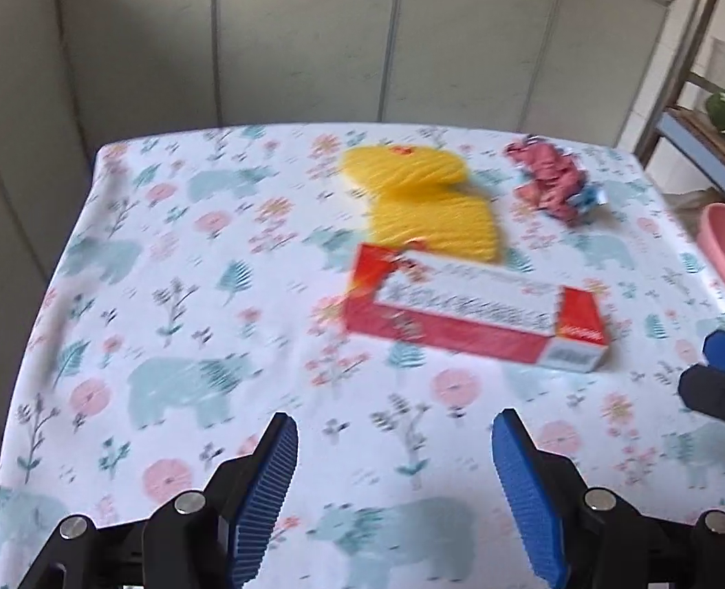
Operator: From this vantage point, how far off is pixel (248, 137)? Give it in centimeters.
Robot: Roughly 32.0 centimeters.
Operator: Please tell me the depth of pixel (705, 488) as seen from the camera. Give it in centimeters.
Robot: 15.5 centimeters or so.
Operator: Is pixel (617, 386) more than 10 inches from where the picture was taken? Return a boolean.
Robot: false
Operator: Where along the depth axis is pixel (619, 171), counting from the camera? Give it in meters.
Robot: Roughly 0.360 meters.
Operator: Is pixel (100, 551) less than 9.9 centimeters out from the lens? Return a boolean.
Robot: true
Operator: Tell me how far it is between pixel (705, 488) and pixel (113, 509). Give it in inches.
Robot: About 11.5 inches apart.
